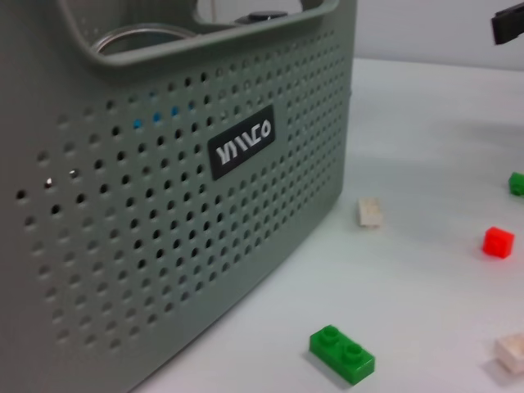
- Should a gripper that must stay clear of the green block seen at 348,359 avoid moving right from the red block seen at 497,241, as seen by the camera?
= no
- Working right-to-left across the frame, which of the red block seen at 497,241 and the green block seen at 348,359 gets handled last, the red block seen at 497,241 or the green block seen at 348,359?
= the green block
